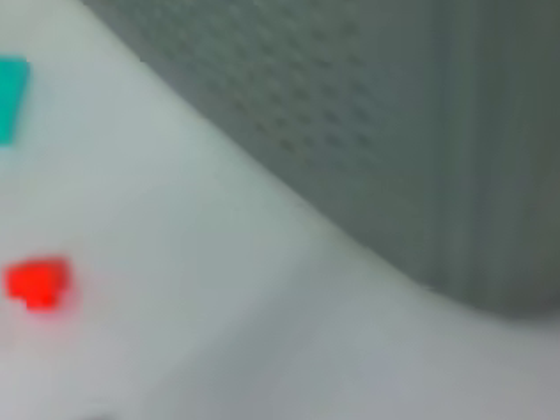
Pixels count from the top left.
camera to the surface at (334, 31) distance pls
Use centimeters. 22.7 centimeters
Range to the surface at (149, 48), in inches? 13.2 inches
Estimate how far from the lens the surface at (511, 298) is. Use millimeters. 287 millimeters
